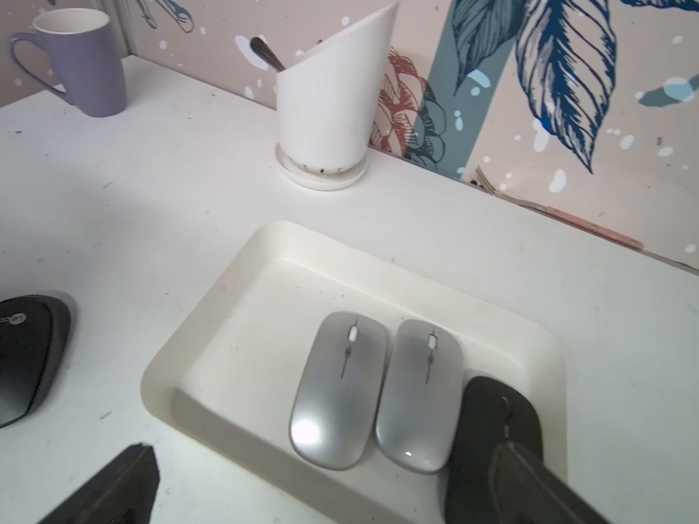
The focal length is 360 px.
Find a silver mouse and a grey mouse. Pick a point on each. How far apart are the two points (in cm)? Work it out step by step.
Silver mouse: at (422, 389), depth ≈ 26.2 cm
Grey mouse: at (341, 376), depth ≈ 27.0 cm
Difference in the image plane ≈ 5.9 cm
Depth difference = 27.0 − 26.2 = 0.8 cm
Straight-line distance = √(difference in the image plane² + depth difference²) = √(5.9² + 0.8²) = 6.0 cm
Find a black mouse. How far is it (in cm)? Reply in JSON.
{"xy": [11, 353], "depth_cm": 24.5}
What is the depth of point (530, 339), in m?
0.30
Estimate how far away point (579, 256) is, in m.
0.41
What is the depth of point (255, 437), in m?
0.25
